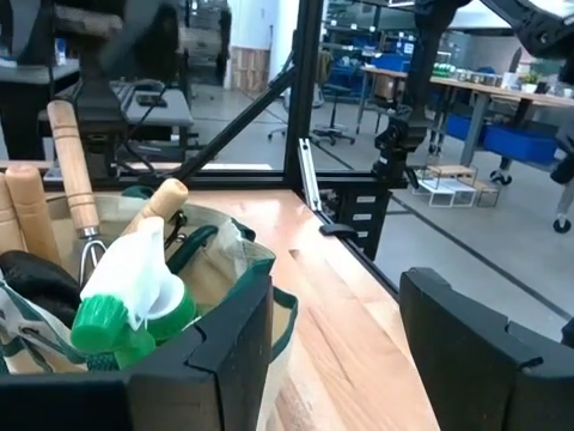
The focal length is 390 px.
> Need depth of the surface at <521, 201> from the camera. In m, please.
3.973 metres
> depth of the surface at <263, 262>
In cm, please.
22.6 centimetres
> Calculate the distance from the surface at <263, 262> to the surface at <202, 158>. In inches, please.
21.2 inches
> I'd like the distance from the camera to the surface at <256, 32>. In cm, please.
572.9 centimetres
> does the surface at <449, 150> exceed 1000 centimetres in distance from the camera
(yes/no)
no
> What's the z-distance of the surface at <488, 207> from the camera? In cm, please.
366.7 centimetres
